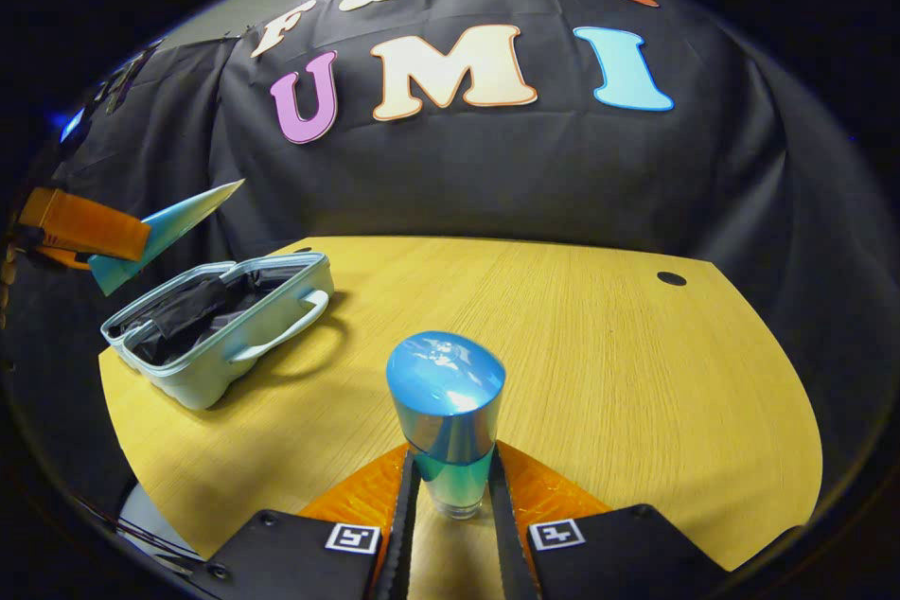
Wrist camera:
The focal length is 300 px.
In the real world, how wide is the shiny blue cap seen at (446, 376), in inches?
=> Close to 1.3 inches.
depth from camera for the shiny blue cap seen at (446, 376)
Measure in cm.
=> Around 8.7 centimeters.
